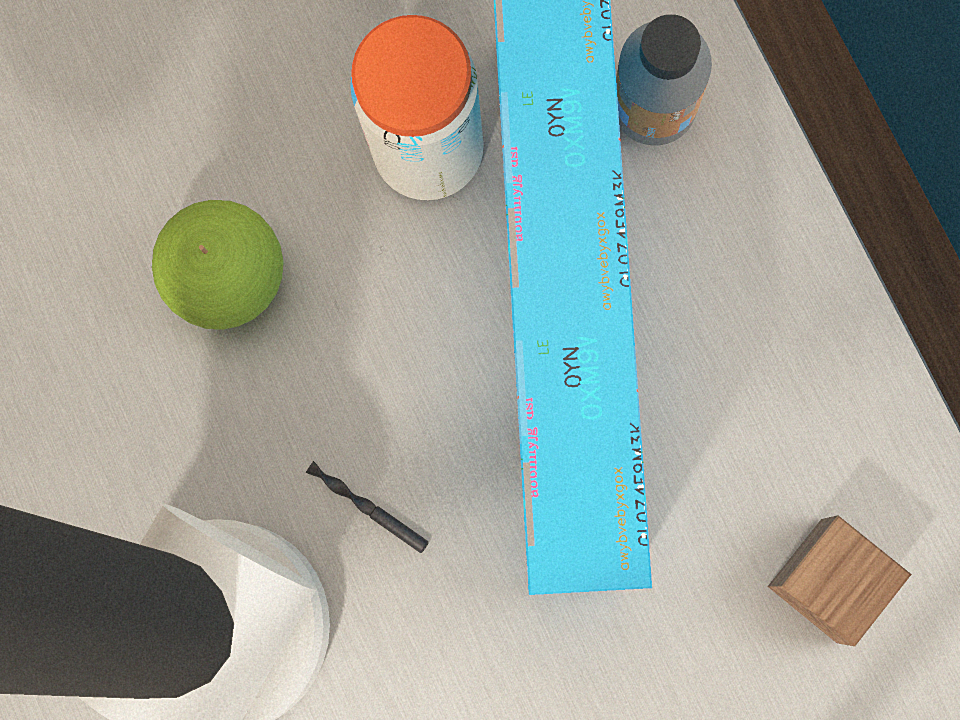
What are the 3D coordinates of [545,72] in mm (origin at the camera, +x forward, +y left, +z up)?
(678, -29, 129)

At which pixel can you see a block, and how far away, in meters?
(839, 580), 0.772 meters

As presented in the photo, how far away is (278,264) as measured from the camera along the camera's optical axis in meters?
0.81

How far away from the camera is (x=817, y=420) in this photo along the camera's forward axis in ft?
2.73

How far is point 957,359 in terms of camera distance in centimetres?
151.4

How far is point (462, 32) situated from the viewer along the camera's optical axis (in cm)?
87.1

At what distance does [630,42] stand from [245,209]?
222 mm

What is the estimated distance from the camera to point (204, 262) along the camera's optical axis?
789 millimetres

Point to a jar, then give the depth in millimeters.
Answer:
(418, 106), 728 millimeters

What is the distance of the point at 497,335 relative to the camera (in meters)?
0.84

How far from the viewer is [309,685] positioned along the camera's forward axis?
805 millimetres

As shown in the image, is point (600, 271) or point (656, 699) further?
point (656, 699)

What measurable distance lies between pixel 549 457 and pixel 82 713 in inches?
13.08

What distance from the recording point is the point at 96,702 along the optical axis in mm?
692

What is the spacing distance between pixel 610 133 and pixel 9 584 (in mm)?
328

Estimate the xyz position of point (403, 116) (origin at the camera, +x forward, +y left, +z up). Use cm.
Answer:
(72.7, 3.7, 11.7)

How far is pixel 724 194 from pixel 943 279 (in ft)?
2.46

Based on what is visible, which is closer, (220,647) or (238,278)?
(220,647)
